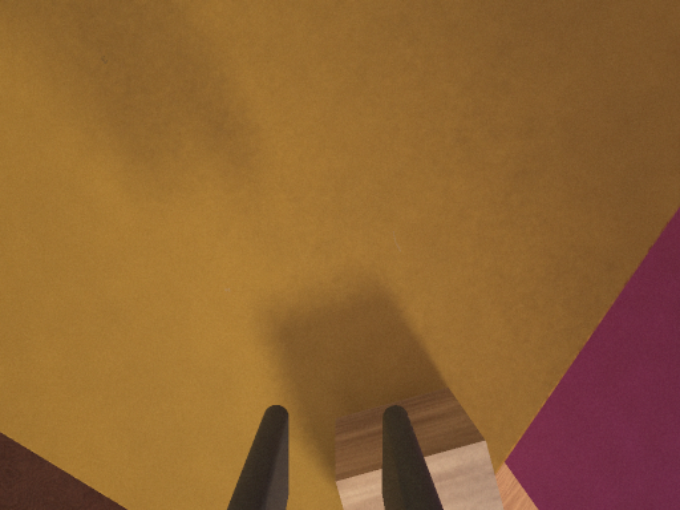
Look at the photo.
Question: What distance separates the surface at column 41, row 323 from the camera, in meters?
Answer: 0.185 m

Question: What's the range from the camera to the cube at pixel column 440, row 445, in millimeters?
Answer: 146 mm

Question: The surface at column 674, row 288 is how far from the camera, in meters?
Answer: 0.580 m

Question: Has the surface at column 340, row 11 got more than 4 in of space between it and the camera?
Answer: Yes

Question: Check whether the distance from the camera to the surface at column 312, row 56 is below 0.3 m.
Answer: Yes

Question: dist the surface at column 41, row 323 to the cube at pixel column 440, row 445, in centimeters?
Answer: 15.7 cm

